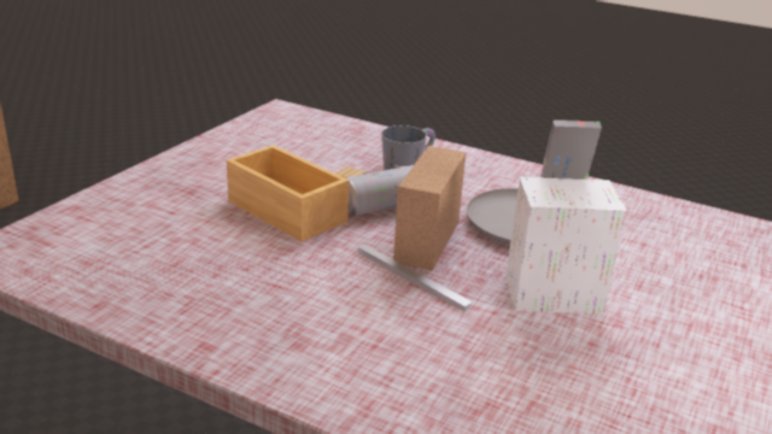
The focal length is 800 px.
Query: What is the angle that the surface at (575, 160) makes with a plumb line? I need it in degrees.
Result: 14 degrees
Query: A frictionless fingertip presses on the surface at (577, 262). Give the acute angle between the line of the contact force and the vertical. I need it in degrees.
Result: 90 degrees
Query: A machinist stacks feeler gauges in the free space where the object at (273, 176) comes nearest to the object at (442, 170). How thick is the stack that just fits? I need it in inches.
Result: 4 inches
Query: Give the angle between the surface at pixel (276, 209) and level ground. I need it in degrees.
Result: 90 degrees
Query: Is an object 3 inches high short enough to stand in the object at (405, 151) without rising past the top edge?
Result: no
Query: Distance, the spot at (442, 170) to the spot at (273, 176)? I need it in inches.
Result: 11 inches
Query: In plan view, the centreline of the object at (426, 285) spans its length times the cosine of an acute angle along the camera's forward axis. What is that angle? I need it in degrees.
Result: 47 degrees
